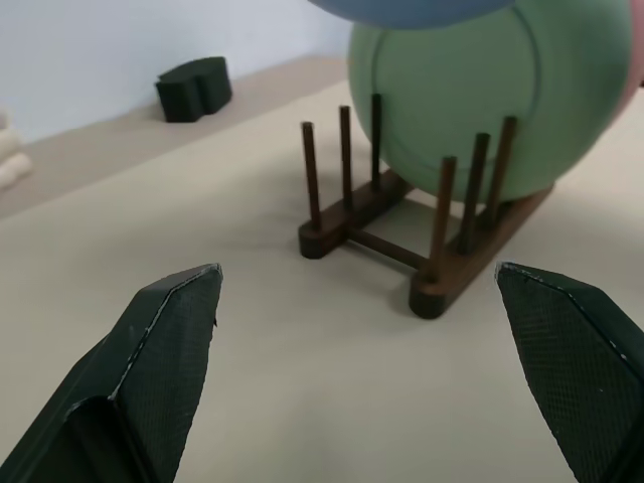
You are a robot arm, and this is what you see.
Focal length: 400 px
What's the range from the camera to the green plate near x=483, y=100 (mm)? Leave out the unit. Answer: 237
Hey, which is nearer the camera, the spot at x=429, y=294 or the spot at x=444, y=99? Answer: spot at x=429, y=294
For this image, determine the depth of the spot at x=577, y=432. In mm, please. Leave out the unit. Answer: 71
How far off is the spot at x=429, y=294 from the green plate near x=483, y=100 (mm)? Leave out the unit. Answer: 121
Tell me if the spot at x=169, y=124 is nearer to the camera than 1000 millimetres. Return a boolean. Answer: true
